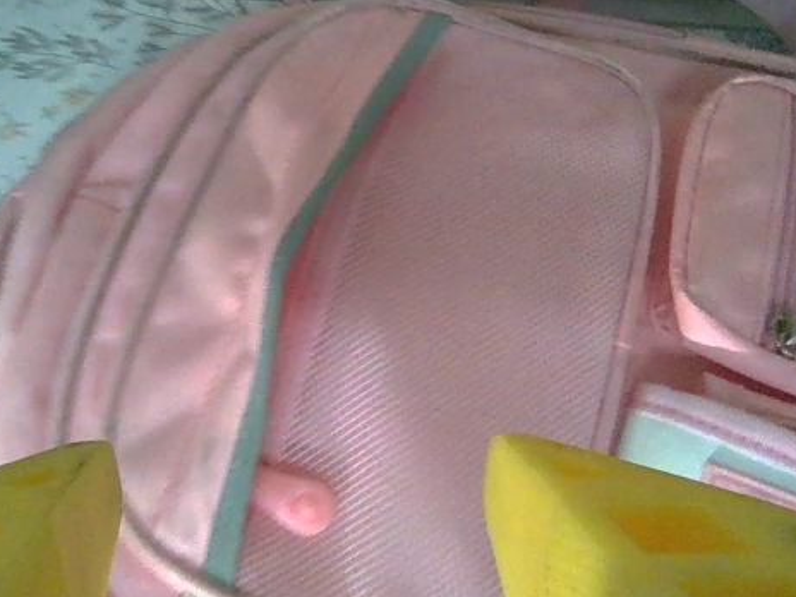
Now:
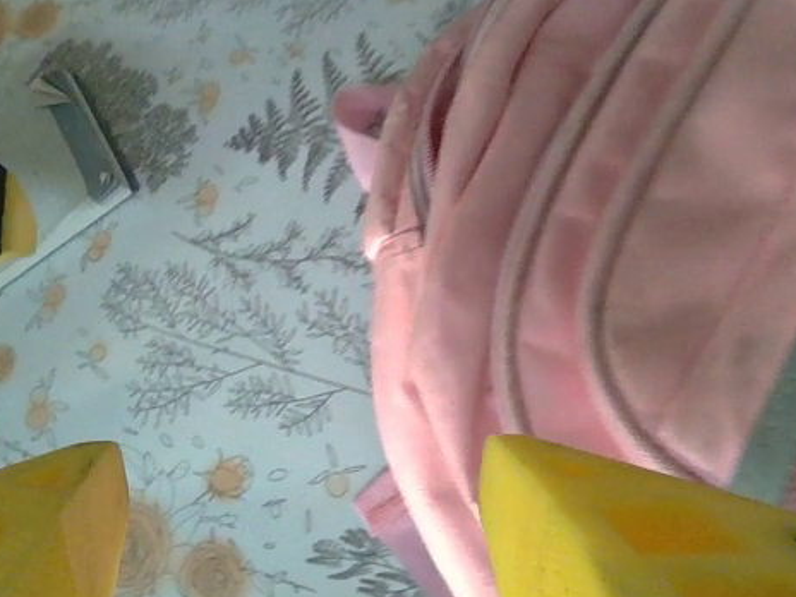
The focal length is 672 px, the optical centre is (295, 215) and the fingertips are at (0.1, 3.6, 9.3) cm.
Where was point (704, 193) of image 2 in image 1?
[189, 315]
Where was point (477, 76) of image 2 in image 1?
[31, 226]
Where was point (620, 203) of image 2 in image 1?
[131, 329]
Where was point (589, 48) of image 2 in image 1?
[125, 185]
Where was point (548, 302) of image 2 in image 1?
[91, 418]
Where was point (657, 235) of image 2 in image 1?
[156, 355]
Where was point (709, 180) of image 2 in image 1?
[192, 303]
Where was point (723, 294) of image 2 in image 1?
[197, 402]
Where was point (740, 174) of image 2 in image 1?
[212, 297]
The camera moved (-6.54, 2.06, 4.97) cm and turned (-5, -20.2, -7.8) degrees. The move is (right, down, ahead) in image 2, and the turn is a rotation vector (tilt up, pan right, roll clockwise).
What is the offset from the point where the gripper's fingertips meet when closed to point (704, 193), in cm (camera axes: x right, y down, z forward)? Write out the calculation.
Match in image 1: (189, 315)
Lens distortion: small
With the camera's turn undone = (189, 315) rotated by (5, 20.2, 7.8) degrees = (419, 257)
Parallax in x = 419 - 704 = -285 px
Pixels from centre = 419 - 295 = 124 px
Depth = (focal length * move right - pixels from centre * move ahead) / parallax = (672 * (-6.54) - 124 * 4.97) / (-285) = (-4394.88 - 616.28) / (-285) = -5011.16 / (-285) = 17.6 cm
Right of the camera ≈ 10.9 cm
Down from the camera ≈ -0.6 cm
Offset = (right, down, depth) - fingertips = (10.9, -0.6, 17.6) - (0.1, 3.6, 9.3) = (10.8, -4.2, 8.3) cm
Would closing now pinch that exact spot? no
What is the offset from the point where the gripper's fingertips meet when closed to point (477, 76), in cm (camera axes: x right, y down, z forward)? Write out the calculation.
Match in image 1: (31, 226)
Lens distortion: small
With the camera's turn undone = (31, 226) rotated by (5, 20.2, 7.8) degrees = (284, 150)
Parallax in x = 284 - 477 = -193 px
Pixels from centre = 284 - 295 = -11 px
Depth = (focal length * move right - pixels from centre * move ahead) / parallax = (672 * (-6.54) - (-11) * 4.97) / (-193) = (-4394.88 - (-54.67)) / (-193) = -4340.21 / (-193) = 22.5 cm
Right of the camera = (x - centre x) * depth / focal length = (477 - 295) * 22.5 / 672 = 6.1 cm
Down from the camera = (y - centre y) * depth / focal length = (76 - 215) * 22.5 / 672 = -4.7 cm
Offset = (right, down, depth) - fingertips = (6.1, -4.7, 22.5) - (0.1, 3.6, 9.3) = (6.0, -8.3, 13.2) cm
Would closing now pinch that exact spot? no
